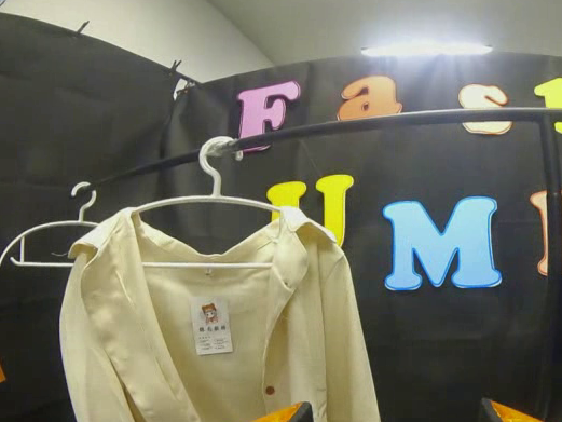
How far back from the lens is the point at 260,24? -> 222.9 centimeters
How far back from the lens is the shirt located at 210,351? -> 44.6 centimeters
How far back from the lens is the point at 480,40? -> 202.9 centimeters
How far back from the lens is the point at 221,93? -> 142.1 centimeters
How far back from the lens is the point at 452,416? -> 78.2 centimeters
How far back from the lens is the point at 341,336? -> 47.4 centimeters
